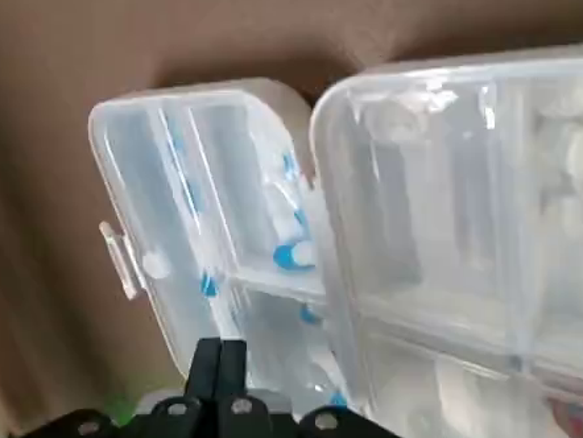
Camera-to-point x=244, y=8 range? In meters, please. ~0.117 m.
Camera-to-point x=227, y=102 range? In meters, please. ~0.126 m.
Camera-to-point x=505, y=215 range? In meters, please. ~0.092 m.
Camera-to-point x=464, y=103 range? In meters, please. ~0.086 m.
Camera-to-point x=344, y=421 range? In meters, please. ~0.104 m.
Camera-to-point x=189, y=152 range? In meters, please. ~0.152 m.
